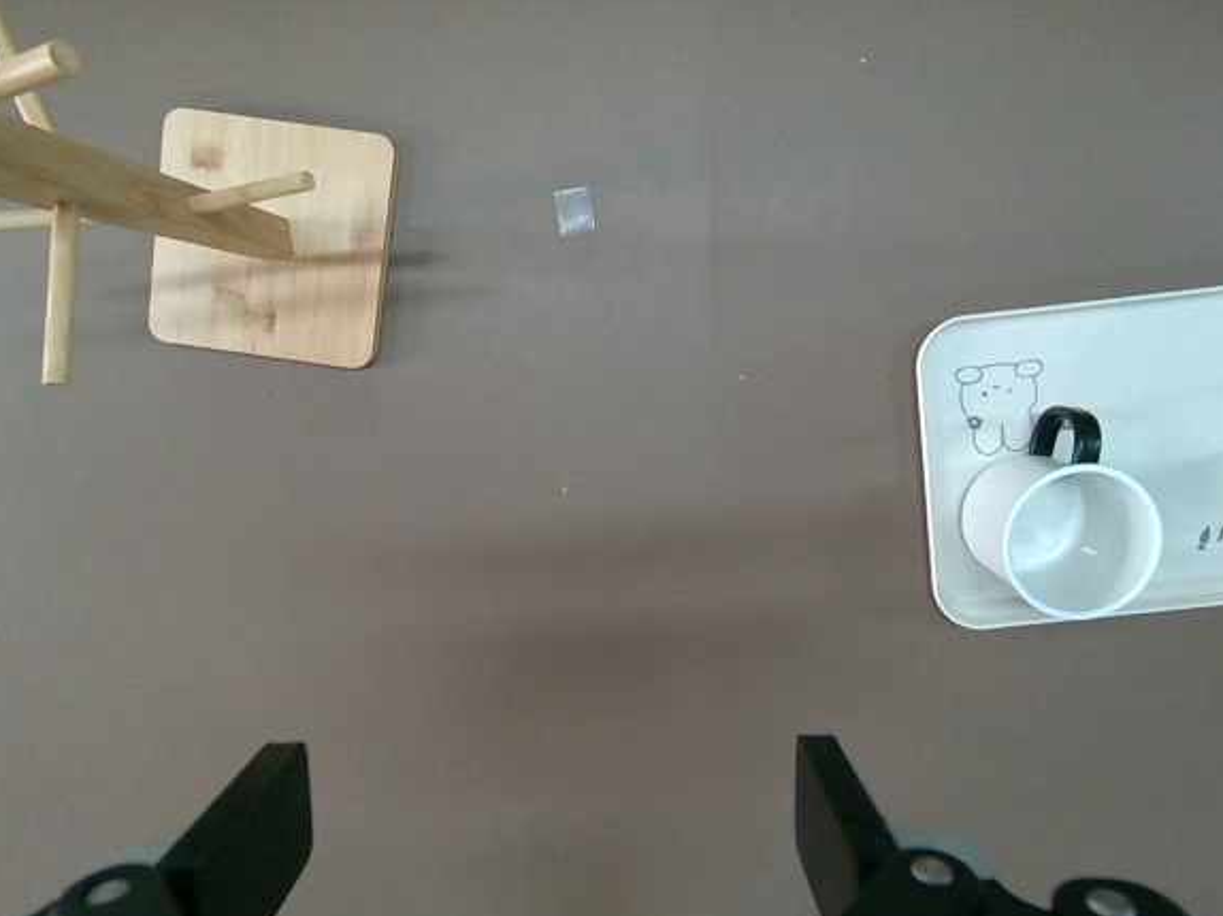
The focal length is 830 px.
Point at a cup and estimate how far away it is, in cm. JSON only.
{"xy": [1068, 531], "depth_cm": 57.3}
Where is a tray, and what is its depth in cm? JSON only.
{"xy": [1172, 371], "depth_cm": 55.7}
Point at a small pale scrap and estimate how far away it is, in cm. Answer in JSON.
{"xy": [572, 201], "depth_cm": 56.1}
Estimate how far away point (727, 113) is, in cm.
55.1
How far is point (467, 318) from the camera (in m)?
0.57
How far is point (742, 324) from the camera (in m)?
0.57
